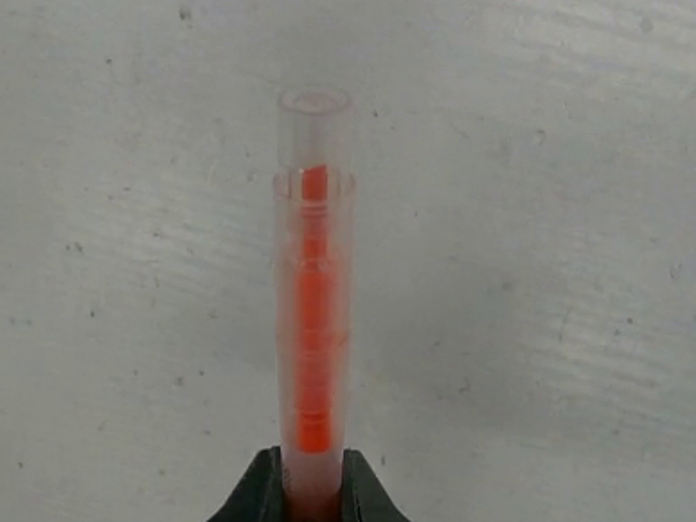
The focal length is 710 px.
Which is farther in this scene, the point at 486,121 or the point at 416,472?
the point at 416,472

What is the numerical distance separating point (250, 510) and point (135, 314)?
94mm

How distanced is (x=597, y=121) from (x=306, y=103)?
0.06m

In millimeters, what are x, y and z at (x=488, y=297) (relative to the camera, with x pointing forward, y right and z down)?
(173, 34, 9)

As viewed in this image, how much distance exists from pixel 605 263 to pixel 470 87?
0.05 metres

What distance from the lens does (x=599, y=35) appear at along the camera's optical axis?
15.4 cm

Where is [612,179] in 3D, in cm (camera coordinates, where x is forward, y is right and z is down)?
(16.2, 5.9, -1.8)

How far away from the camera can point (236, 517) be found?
99mm

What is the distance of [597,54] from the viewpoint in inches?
6.11

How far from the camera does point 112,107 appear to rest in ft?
0.55

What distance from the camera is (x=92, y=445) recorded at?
0.20m

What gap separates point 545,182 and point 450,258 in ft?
0.09

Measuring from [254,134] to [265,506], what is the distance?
3.62 inches

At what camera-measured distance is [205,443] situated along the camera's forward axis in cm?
19.3

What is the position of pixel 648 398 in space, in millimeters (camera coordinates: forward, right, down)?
(176, 75, 34)

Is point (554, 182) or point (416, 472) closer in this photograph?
point (554, 182)

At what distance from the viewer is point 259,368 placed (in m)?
0.18

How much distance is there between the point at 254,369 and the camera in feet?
0.60

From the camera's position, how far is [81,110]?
169 mm

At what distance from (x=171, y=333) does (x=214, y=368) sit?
1.4 centimetres

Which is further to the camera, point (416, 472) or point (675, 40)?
point (416, 472)
